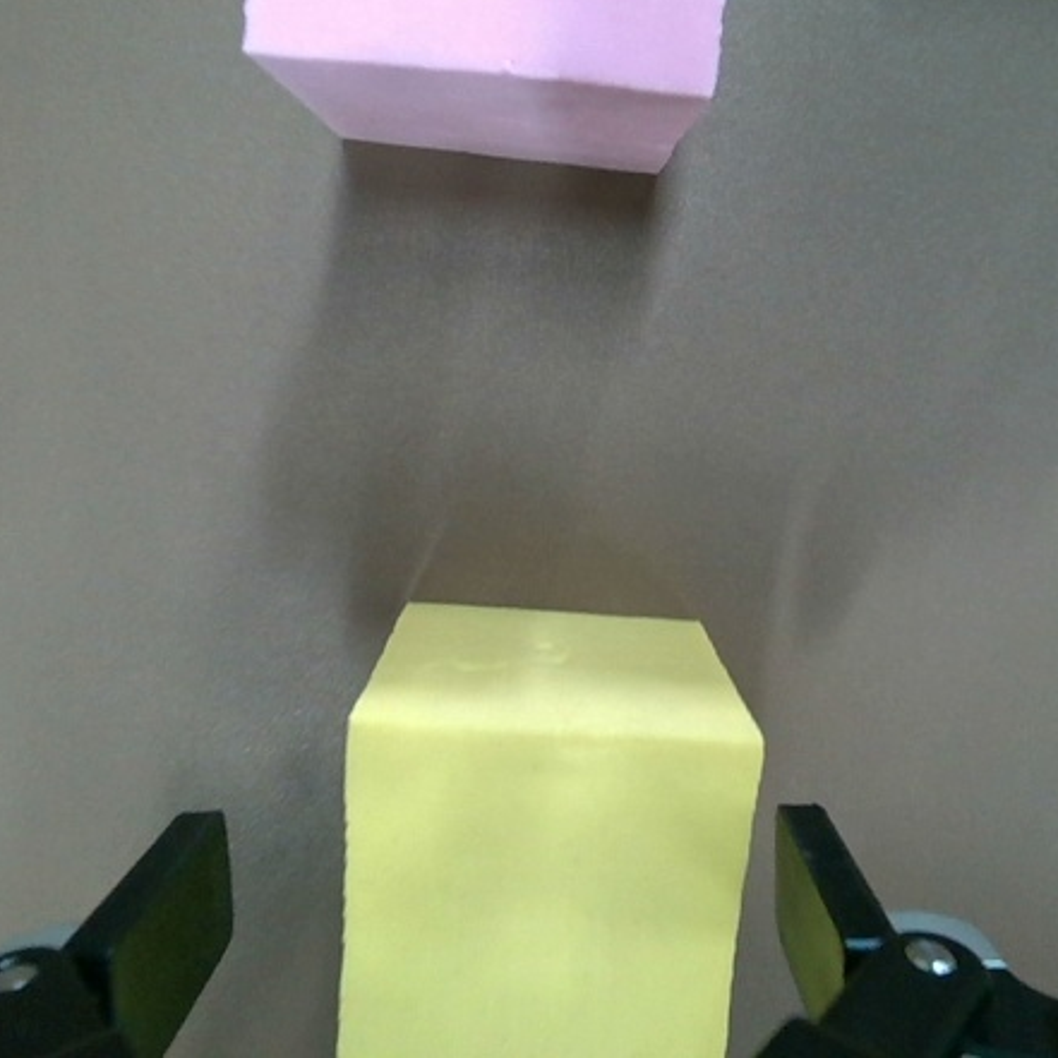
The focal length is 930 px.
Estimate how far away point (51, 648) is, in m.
0.195
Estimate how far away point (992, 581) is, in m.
0.194
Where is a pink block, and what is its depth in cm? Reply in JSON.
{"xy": [488, 15], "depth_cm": 12.1}
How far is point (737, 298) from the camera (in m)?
0.185
